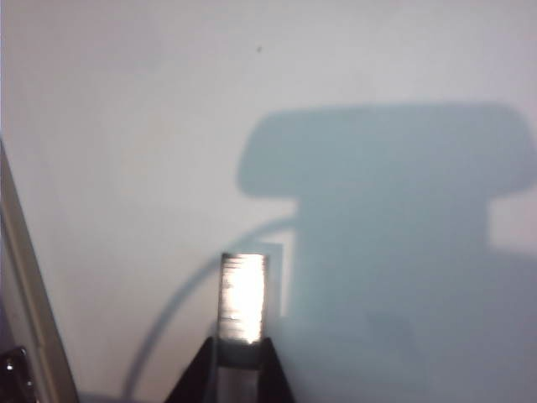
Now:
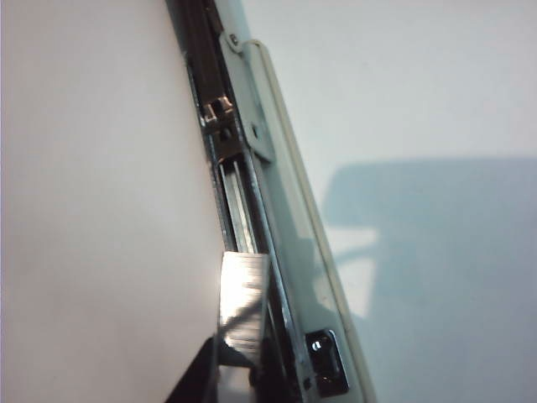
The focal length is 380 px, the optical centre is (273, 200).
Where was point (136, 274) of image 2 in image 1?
out of view
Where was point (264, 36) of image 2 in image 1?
out of view
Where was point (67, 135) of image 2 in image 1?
out of view
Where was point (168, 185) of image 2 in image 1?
out of view
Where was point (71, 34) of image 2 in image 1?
out of view
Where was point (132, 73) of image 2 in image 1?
out of view
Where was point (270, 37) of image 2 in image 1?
out of view
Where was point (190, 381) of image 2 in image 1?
on the gripper
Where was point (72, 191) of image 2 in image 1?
out of view
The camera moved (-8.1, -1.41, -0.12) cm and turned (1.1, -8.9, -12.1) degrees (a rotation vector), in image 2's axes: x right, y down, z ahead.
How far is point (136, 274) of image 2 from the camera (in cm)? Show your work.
In image 1: out of view, so can't triangulate
Depth ≈ 17.9 cm
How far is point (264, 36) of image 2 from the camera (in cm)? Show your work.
In image 1: out of view, so can't triangulate
Depth ≈ 17.2 cm
